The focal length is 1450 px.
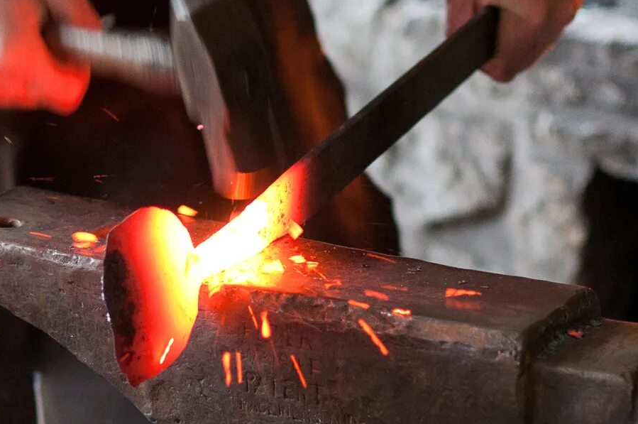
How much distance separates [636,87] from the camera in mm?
2147

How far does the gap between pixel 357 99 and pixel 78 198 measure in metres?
1.32

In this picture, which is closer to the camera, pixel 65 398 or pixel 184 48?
pixel 184 48

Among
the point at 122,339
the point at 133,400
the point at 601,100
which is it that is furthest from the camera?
the point at 601,100

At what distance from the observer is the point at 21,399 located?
4.83 feet

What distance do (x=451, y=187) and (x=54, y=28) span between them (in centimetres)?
135

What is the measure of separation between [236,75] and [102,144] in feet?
1.63

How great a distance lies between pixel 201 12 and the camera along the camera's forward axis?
95 centimetres

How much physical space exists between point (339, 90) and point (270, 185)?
72 cm

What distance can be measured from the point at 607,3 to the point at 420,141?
37 centimetres

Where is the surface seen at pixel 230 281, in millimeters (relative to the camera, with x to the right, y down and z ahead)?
(-59, 46, 951)

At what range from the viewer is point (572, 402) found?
2.90 ft

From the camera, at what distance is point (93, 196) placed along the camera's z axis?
1.44 meters

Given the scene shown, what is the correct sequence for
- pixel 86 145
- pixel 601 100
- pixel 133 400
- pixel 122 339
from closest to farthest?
pixel 122 339, pixel 133 400, pixel 86 145, pixel 601 100

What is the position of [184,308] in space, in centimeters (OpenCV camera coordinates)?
(-8, 6, 91)

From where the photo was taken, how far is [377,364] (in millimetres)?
914

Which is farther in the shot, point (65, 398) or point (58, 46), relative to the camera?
point (65, 398)

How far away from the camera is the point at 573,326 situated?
0.94 metres

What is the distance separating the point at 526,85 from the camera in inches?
88.2

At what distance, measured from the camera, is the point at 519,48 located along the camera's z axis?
147 cm

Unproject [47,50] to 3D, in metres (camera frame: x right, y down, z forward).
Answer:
(-0.21, -0.12, 1.10)

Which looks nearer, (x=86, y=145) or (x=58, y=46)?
(x=58, y=46)

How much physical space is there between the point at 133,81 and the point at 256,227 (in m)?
0.17
